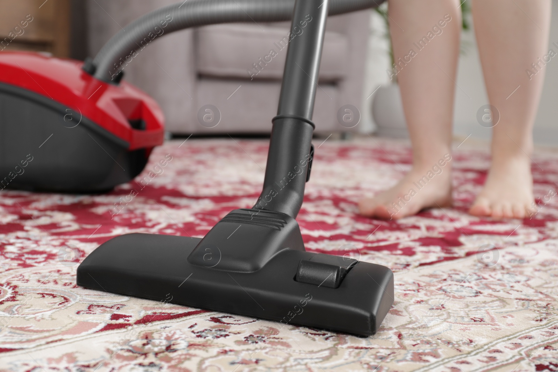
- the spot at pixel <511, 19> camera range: 98.4 cm
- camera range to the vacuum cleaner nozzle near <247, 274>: 65.9 cm
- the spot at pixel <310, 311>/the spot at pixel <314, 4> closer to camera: the spot at pixel <310, 311>
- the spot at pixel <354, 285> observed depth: 64.4 cm
